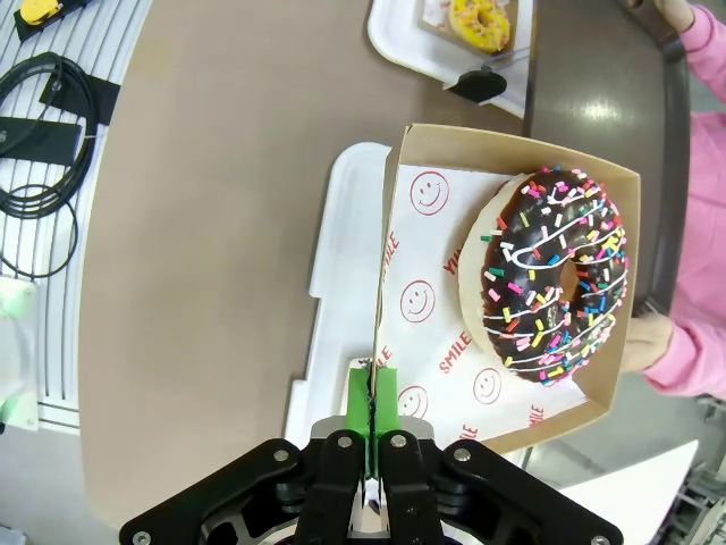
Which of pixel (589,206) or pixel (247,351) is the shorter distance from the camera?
Pixel (589,206)
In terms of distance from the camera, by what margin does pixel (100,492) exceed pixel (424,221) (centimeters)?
22.7 cm
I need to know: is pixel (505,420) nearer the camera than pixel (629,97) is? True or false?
True
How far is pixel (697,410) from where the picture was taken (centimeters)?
304.6 cm
